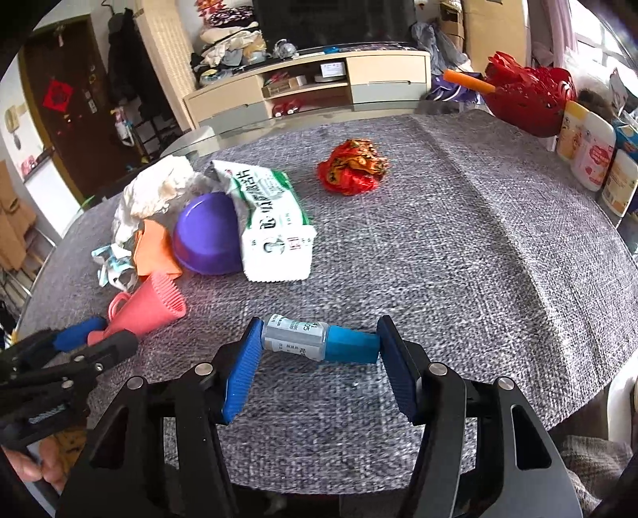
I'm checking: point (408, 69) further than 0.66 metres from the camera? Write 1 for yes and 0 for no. 1
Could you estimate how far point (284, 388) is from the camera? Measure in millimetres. 114 millimetres from the camera.
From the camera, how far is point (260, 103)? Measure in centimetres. About 121.6 centimetres.
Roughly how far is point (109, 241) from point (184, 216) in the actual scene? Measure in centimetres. About 21.9 centimetres apart.
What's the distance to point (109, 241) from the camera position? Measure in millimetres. It's roughly 259 millimetres from the lens.
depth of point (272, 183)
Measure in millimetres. About 183 millimetres from the camera.
